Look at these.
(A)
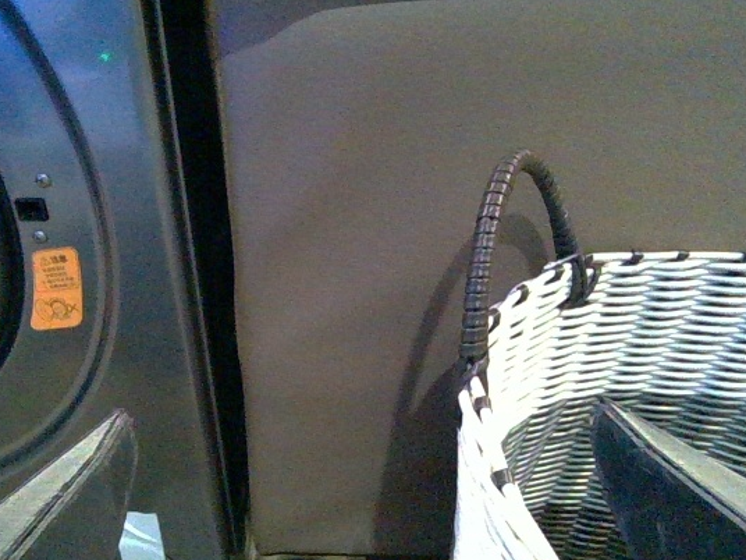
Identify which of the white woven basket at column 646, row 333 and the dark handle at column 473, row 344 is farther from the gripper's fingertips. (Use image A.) The white woven basket.
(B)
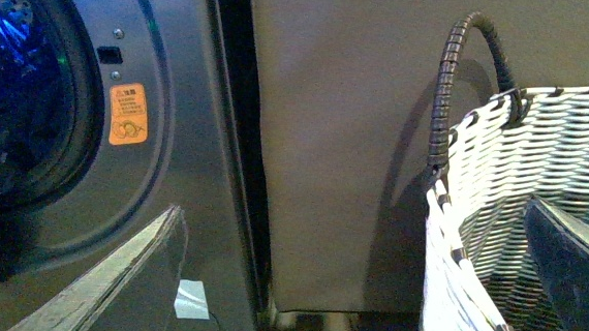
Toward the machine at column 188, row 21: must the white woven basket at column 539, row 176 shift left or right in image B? Left.
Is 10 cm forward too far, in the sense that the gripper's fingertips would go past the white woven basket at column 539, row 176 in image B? No.
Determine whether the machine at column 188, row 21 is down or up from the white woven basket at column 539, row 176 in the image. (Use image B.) Up.
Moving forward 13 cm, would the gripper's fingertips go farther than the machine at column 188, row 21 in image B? No.
